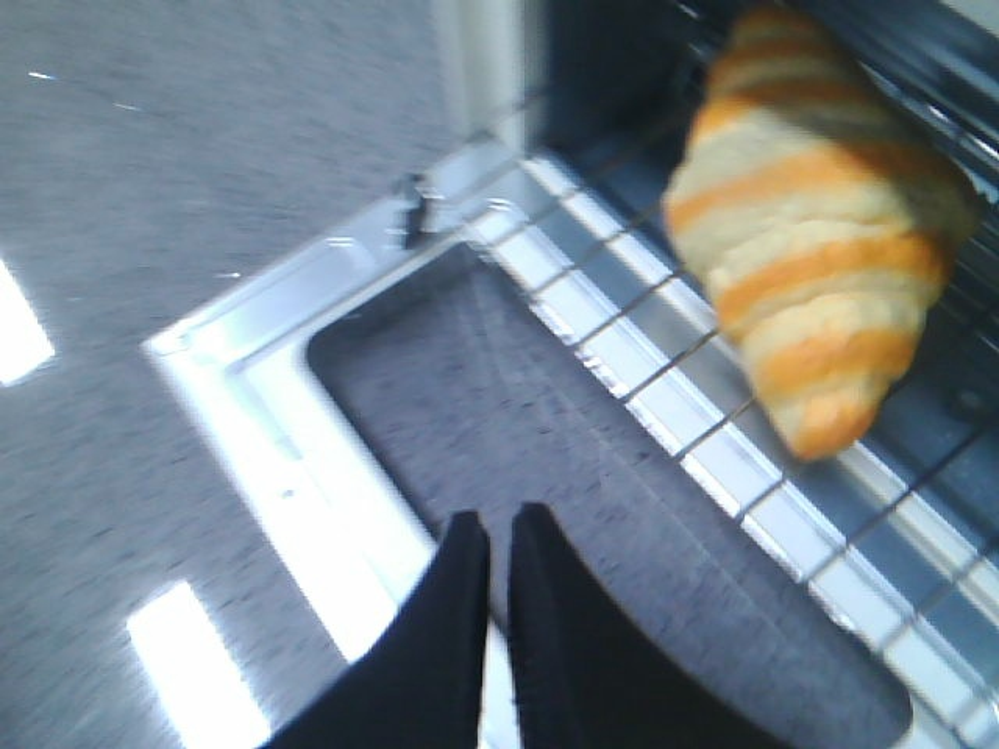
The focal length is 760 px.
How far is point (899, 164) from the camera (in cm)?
20.7
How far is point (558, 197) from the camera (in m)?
0.316
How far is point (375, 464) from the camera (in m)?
0.270
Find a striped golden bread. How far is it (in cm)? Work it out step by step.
Pixel: (820, 222)
Edges: (695, 121), (914, 350)
Size in the image = √((914 - 695)² + (350 - 121)²) = 317 px
Actual size ≈ 9.1 cm
Depth = focal length × actual size / size in the image = 760 × 9.1 / 317 = 21.8 cm
